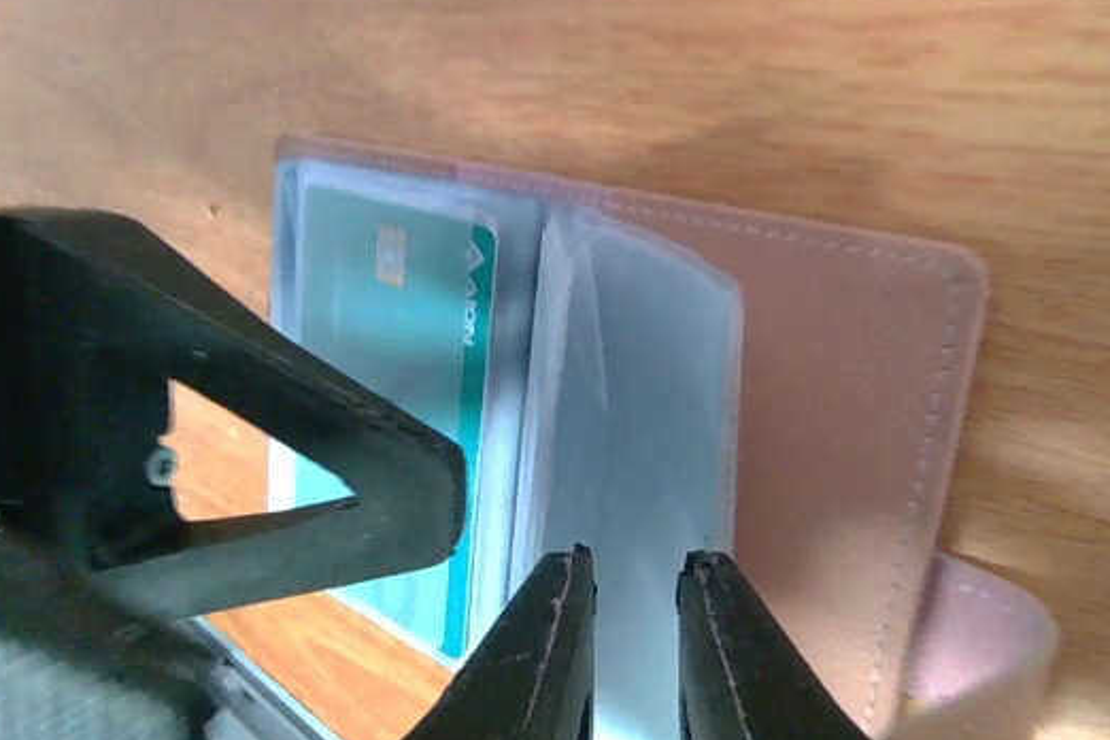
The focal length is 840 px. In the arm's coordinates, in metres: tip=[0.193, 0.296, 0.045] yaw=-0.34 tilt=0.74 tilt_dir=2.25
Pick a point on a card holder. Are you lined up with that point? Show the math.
Card holder: pixel (724, 377)
Going straight down, the gripper lands at: (635, 598)
Error right in the picture ~ -0.007 m (measured in the arm's xy plane; from this camera angle, the point appears right of the landing spot)
Error up in the picture ~ 0.021 m
Picture right, in the arm's axes = (cos(yaw), sin(yaw)) = (cos(-0.34), sin(-0.34)) = (0.943, -0.333)
Picture up, in the arm's axes = (-sin(yaw), cos(yaw)) = (0.333, 0.943)
Move = error right * picture right + error up * picture up = -0.007 * (0.943, -0.333) + 0.021 * (0.333, 0.943) = (0.000, 0.022) m
Target = tip + move = (0.193, 0.296) + (0.000, 0.022) = (0.193, 0.318) m
Distance to move = sqrt(0.000**2 + 0.022**2) = 0.022 m
Lined up (within 0.02 m)? 0.022 >= 0.02, so no
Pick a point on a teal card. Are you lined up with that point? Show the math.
Teal card: pixel (396, 277)
Going straight down, the gripper lands at: (635, 598)
Error right in the picture ~ -0.076 m
Error up in the picture ~ 0.034 m
Picture right, in the arm's axes = (cos(yaw), sin(yaw)) = (cos(-0.34), sin(-0.34)) = (0.943, -0.333)
Picture up, in the arm's axes = (-sin(yaw), cos(yaw)) = (0.333, 0.943)
Move = error right * picture right + error up * picture up = -0.076 * (0.943, -0.333) + 0.034 * (0.333, 0.943) = (-0.060, 0.057) m
Target = tip + move = (0.193, 0.296) + (-0.060, 0.057) = (0.133, 0.353) m
Distance to move = sqrt((-0.060)**2 + 0.057**2) = 0.083 m
Lined up (within 0.02 m)? 0.083 >= 0.02, so no
